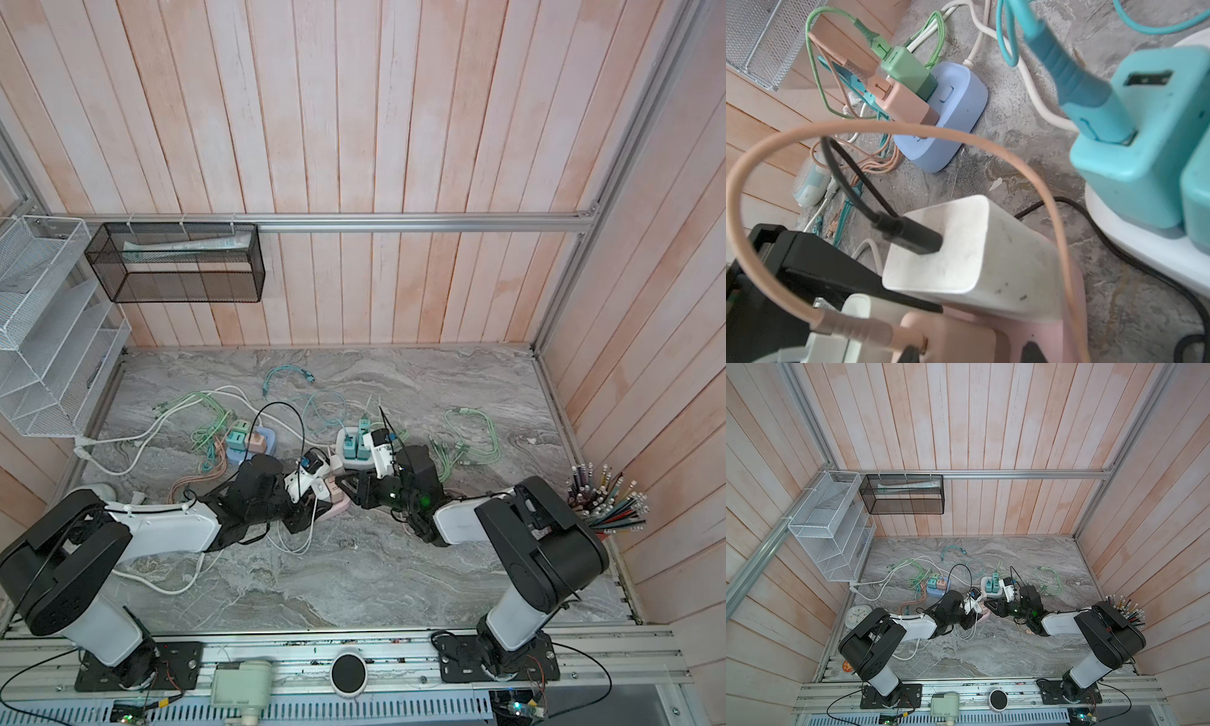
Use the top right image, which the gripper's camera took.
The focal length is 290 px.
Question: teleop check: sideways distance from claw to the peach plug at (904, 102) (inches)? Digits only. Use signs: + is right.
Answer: -1.8

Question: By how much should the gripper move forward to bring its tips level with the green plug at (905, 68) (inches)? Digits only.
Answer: 8.9

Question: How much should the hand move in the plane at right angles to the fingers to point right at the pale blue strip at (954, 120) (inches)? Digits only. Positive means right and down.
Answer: [-0.2, -1.2]

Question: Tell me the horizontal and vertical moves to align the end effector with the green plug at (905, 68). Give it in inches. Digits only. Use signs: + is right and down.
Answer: [-1.9, -2.7]

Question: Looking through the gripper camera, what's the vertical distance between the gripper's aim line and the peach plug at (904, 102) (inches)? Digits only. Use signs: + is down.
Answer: -1.8

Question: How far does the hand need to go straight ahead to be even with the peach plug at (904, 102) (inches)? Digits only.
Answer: 7.2

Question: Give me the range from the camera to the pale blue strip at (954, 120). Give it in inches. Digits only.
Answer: 10.0

